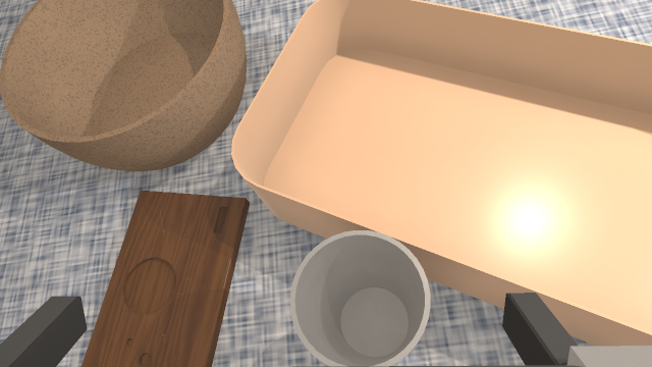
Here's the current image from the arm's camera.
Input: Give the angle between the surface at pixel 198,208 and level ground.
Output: 0 degrees.
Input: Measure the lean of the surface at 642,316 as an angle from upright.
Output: 90 degrees.
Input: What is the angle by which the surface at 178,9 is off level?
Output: 70 degrees.
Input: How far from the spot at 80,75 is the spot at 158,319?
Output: 27.3cm.
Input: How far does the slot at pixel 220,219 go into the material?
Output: 0.4cm.
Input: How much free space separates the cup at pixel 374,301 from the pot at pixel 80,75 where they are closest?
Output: 16.1cm.
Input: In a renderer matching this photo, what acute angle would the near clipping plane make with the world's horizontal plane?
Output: 27 degrees.
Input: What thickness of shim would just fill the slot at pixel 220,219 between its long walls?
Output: 0.8cm.
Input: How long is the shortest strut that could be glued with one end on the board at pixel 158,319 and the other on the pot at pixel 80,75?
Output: 1.7cm.
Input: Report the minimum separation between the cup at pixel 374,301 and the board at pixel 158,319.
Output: 8.8cm.
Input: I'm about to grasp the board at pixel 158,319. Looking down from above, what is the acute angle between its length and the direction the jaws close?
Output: 81 degrees.
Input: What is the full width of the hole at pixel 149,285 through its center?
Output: 4.6cm.
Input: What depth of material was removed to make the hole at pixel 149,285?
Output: 0.4cm.
